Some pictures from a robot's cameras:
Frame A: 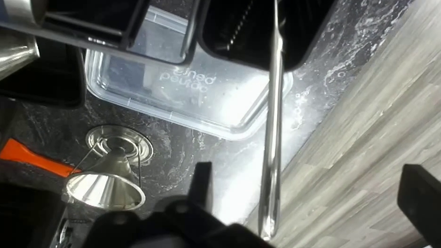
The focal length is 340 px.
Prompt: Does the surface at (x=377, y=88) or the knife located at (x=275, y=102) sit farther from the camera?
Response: the surface at (x=377, y=88)

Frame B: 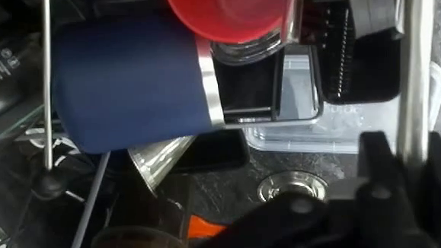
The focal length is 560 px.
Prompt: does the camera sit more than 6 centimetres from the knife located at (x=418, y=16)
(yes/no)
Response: yes

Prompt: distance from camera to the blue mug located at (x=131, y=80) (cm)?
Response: 36.2 centimetres

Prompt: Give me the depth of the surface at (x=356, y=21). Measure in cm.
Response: 27.8 centimetres

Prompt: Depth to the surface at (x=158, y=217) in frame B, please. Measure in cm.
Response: 68.5 centimetres

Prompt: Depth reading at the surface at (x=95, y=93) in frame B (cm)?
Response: 36.8 centimetres

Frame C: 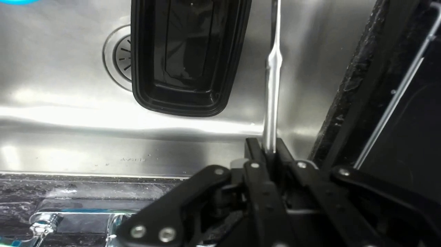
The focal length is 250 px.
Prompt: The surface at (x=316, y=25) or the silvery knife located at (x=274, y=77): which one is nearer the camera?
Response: the silvery knife located at (x=274, y=77)

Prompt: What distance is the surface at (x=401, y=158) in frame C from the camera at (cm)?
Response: 23.4 centimetres

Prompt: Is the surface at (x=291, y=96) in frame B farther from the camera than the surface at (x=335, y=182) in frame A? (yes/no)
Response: no

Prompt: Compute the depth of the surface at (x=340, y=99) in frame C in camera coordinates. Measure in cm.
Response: 31.7 centimetres

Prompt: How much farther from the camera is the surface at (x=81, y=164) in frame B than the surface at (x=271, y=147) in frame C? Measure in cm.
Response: 61.5 centimetres

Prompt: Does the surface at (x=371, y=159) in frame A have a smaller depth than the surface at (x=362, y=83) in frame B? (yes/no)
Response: no

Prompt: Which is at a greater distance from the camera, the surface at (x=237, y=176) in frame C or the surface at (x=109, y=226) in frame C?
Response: the surface at (x=109, y=226) in frame C

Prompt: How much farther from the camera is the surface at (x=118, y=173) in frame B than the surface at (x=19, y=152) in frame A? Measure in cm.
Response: 14.9 centimetres

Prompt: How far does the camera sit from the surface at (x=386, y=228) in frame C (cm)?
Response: 10.4 centimetres

